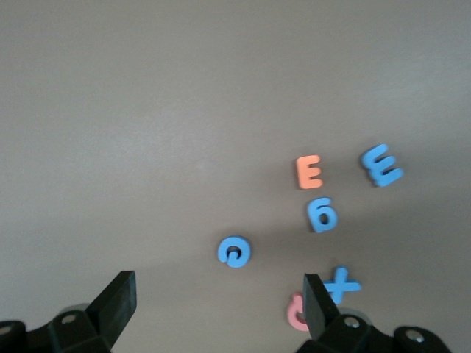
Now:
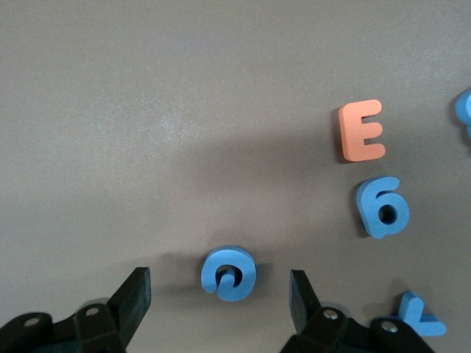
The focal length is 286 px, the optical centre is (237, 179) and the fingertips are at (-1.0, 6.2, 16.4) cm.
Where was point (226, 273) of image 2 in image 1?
[232, 251]
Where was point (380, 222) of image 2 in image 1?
[320, 223]
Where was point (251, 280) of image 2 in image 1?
[247, 255]
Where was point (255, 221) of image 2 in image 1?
[249, 221]
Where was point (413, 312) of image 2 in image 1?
[341, 276]
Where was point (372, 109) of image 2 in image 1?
[314, 160]
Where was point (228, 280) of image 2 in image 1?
[233, 255]
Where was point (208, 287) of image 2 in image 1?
[222, 259]
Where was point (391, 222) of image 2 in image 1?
[326, 223]
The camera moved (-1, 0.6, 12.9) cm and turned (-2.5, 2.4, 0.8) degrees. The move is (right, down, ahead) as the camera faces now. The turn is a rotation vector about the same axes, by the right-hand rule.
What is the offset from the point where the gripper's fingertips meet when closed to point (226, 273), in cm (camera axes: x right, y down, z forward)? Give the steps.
Same point in image 1: (232, 251)
Lens distortion: small
Corrected for the turn = (232, 251) rotated by (2.5, -2.4, -0.8) degrees = (221, 238)
Disparity in y = 238 - 273 = -35 px
Pixels from centre = 238 - 179 = 59 px
Depth = (focal length * move down - pixels from centre * move ahead) / disparity = (286 * 0.6 - 59 * 12.9) / (-35) = (171.6 - 761.1) / (-35) = -589.5 / (-35) = 16.8 cm
Right of the camera = (x - centre x) * depth / focal length = (226 - 237) * 16.8 / 286 = -0.6 cm
Down from the camera = (y - centre y) * depth / focal length = (273 - 179) * 16.8 / 286 = 5.5 cm
Offset = (right, down, depth) - fingertips = (-0.6, 5.5, 16.8) - (-1.0, 6.2, 16.4) = (0.4, -0.7, 0.4) cm
Is that point where the fingertips would close? yes
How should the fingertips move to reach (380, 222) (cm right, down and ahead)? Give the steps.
Same point in image 1: (320, 223)
Lens distortion: small
Corrected for the turn = (320, 223) rotated by (2.5, -2.4, -0.8) degrees = (307, 209)
Disparity in x = 307 - 380 = -73 px
Pixels from centre = 307 - 237 = 70 px
Depth = (focal length * move right - pixels from centre * move ahead) / disparity = (286 * (-1) - 70 * 12.9) / (-73) = (-286 - 903) / (-73) = -1189 / (-73) = 16.3 cm
Right of the camera = (x - centre x) * depth / focal length = (380 - 237) * 16.3 / 286 = 8.2 cm
Down from the camera = (y - centre y) * depth / focal length = (222 - 179) * 16.3 / 286 = 2.5 cm
Offset = (right, down, depth) - fingertips = (8.2, 2.5, 16.3) - (-1.0, 6.2, 16.4) = (9.2, -3.7, -0.1) cm
Is that point where the fingertips would close? no
